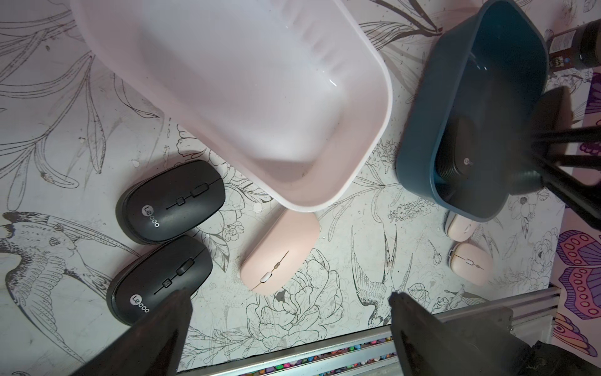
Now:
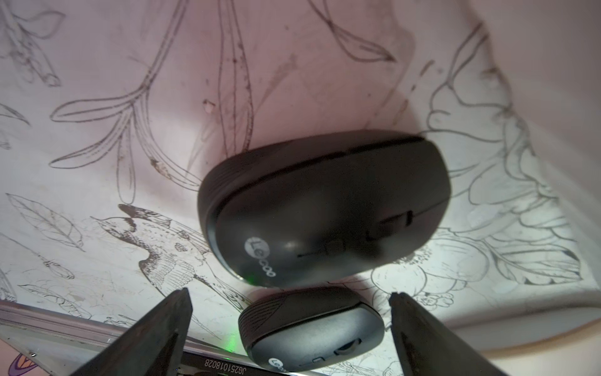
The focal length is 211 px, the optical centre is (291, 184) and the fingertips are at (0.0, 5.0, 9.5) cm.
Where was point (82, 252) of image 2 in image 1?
out of view
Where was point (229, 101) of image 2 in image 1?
[93, 136]
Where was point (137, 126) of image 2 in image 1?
[36, 154]
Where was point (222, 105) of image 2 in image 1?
[89, 138]
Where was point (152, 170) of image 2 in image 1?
[41, 180]
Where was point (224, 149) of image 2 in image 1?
[90, 159]
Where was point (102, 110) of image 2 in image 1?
[13, 148]
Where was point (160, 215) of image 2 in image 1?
[40, 213]
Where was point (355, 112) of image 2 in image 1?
[151, 135]
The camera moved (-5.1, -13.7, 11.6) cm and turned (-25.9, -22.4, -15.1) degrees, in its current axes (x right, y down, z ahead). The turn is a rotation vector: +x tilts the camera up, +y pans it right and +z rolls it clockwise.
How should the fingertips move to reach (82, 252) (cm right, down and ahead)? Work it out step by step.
Same point in image 1: out of view, so can't triangulate
Depth by eye: about 14.9 cm
Right of the camera: about -14.8 cm
Down from the camera: about 4.5 cm
Offset = (right, down, depth) - fingertips = (-14.8, 4.5, 14.9) - (0.0, 5.0, 9.5) = (-14.8, -0.5, 5.4) cm
Would the fingertips close on that exact spot? no
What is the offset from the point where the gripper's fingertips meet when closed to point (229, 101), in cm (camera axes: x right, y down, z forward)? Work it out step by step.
Same point in image 1: (93, 136)
Lens distortion: small
Without the rotation = (93, 136) rotated by (25.9, 22.4, 15.1) degrees = (211, 0)
Shift in y = 0 - 101 = -101 px
Pixels from centre = 0 - 184 = -184 px
Depth = (focal length * move down - pixels from centre * move ahead) / shift = (211 * (-13.7) - (-184) * 11.6) / (-101) = (-2890.7 - (-2134.4)) / (-101) = -756.3 / (-101) = 7.5 cm
Right of the camera: about -2.2 cm
Down from the camera: about -2.7 cm
Offset = (right, down, depth) - fingertips = (-2.2, -2.7, 7.5) - (0.0, 5.0, 9.5) = (-2.2, -7.7, -2.0) cm
Would the fingertips close on that exact spot? no
